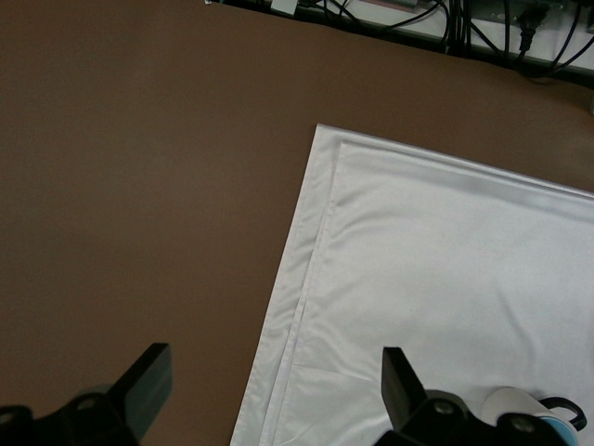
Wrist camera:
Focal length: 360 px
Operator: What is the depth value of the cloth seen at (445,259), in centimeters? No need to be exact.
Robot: 55 cm.
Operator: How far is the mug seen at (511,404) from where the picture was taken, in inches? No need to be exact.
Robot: 20 in.
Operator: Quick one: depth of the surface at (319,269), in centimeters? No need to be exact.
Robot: 56 cm.
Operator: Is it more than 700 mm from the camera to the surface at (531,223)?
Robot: No.
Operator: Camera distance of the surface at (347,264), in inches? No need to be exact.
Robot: 22 in.
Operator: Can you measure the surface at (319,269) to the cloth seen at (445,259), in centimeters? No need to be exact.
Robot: 19 cm.
